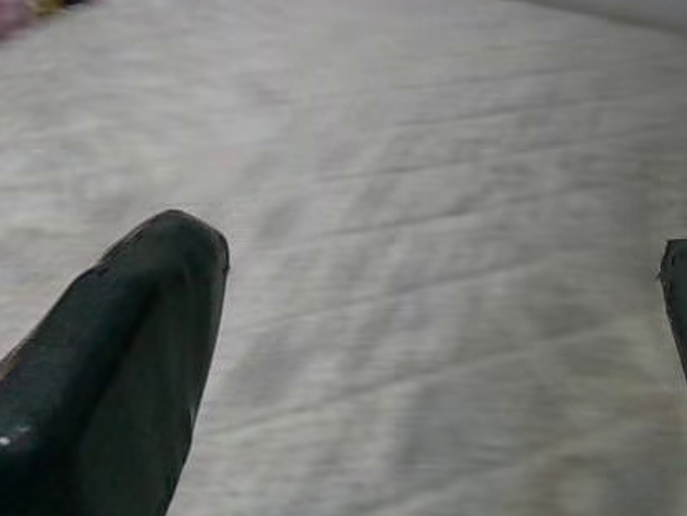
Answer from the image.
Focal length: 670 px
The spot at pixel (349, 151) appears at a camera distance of 818mm.
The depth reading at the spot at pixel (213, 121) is 861mm.
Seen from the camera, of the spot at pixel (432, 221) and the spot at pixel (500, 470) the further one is the spot at pixel (432, 221).
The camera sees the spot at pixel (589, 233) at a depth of 722mm.
